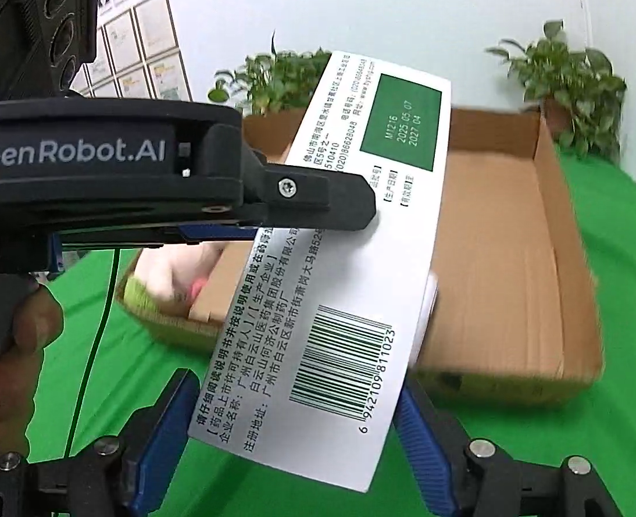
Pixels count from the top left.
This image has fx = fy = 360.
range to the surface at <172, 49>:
1.302 m.
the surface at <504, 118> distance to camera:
0.368 m.
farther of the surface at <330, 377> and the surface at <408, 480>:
The surface at <408, 480>.
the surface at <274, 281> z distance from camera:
0.120 m.
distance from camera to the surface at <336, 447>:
0.102 m.
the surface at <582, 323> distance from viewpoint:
0.217 m.
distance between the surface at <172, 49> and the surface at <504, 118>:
1.481 m.
